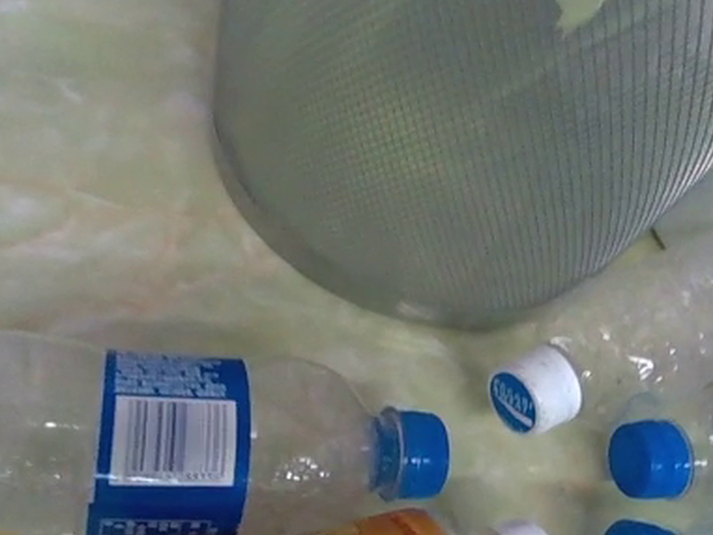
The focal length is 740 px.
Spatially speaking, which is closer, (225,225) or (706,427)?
(706,427)

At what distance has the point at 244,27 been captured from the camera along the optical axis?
27.0 cm

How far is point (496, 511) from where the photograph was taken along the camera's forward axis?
0.912 feet

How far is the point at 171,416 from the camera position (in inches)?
8.06

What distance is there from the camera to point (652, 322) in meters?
0.28

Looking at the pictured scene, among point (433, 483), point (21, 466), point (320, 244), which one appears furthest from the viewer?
point (320, 244)

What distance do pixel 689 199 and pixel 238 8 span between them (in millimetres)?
243

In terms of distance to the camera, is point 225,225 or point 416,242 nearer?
point 416,242

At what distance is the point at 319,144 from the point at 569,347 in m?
0.12

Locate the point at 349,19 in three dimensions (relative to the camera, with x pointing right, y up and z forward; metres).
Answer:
(-0.002, 0.073, 0.220)

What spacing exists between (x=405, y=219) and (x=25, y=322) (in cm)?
14.3

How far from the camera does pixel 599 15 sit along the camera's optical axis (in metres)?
0.18

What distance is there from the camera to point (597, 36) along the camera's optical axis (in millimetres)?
185

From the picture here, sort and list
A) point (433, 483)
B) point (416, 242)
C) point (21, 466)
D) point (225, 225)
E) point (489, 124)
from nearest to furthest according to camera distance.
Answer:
point (21, 466), point (489, 124), point (433, 483), point (416, 242), point (225, 225)

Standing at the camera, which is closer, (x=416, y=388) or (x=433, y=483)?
(x=433, y=483)

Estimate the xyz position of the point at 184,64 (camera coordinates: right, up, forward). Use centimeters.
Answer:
(-8.5, 10.0, 37.1)

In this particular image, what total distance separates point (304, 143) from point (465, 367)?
119 millimetres

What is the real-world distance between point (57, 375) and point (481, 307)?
0.564 feet

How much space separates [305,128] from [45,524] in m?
0.15

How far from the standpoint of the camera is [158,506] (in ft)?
0.66

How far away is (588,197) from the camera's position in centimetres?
24.8

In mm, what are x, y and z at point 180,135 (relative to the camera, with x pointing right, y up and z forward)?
(-80, 60, 343)

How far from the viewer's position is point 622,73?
0.20 m
